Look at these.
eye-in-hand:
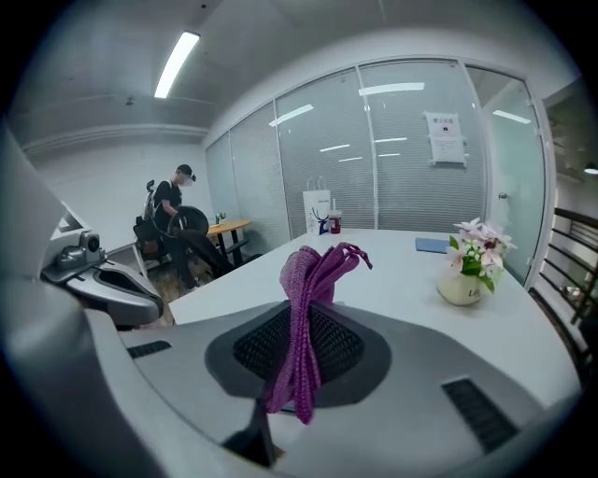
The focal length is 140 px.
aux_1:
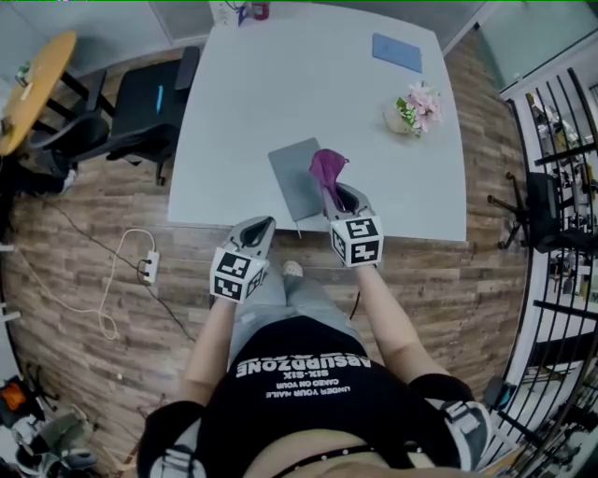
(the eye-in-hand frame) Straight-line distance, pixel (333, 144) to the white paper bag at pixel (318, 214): 1.00m.
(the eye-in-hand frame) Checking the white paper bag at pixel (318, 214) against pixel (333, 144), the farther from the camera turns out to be pixel (333, 144).
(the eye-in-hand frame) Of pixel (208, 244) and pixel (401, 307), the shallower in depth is pixel (401, 307).
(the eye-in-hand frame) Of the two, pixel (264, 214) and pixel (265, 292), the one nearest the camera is pixel (265, 292).
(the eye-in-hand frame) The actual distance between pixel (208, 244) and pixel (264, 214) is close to 1.63m.
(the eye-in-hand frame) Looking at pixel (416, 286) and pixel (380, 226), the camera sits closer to pixel (416, 286).
